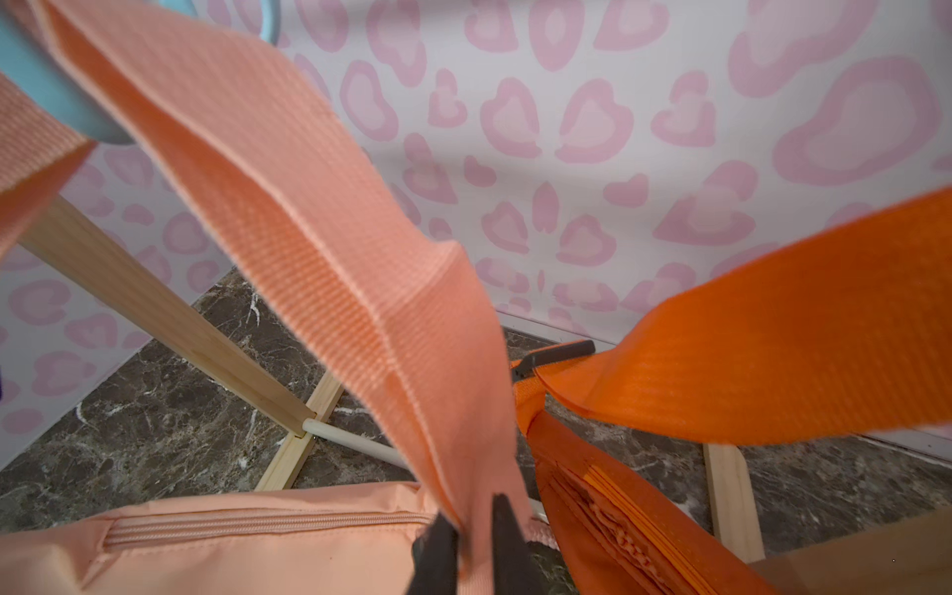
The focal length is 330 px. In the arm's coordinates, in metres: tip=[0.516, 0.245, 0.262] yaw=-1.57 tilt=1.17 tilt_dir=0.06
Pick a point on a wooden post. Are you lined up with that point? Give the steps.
Wooden post: at (77, 234)
Spot straight below the gripper: (516, 563)
Offset right in the picture ≈ -0.224 m
Offset up in the picture ≈ 0.118 m
Picture right, in the arm's axes = (cos(yaw), sin(yaw)) = (cos(-1.57), sin(-1.57)) = (0.001, -1.000)
Picture up, in the arm's axes = (-sin(yaw), cos(yaw)) = (1.000, 0.001)
Move = offset right × picture right + offset up × picture up = -0.224 × (0.001, -1.000) + 0.118 × (1.000, 0.001) = (0.118, 0.224) m
Goal = tip + move = (0.516, 0.245) + (0.118, 0.224) = (0.634, 0.469) m
Distance to move = √(0.118² + 0.224²) = 0.253 m
Lined up (within 0.02 m)? 0.253 ≥ 0.02, so no
